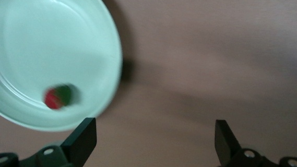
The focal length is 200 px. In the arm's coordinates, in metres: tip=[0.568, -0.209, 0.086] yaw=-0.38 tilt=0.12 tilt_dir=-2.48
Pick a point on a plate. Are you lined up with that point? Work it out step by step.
Plate: pixel (62, 10)
Where the gripper would land: (164, 91)
Gap right in the image ≈ -0.115 m
Gap up in the image ≈ 0.100 m
Image right, in the arm's axes = (cos(yaw), sin(yaw)) = (cos(-0.38), sin(-0.38)) = (0.929, -0.371)
Image up, in the arm's axes = (-sin(yaw), cos(yaw)) = (0.371, 0.929)
Move = gap right · image right + gap up · image up = -0.115 · (0.929, -0.371) + 0.100 · (0.371, 0.929) = (-0.070, 0.136) m
New position = tip + move = (0.568, -0.209) + (-0.070, 0.136) = (0.498, -0.073) m
Distance to move = √((-0.070)² + 0.136²) = 0.153 m
Lined up (within 0.02 m)? 0.153 ≥ 0.02, so no
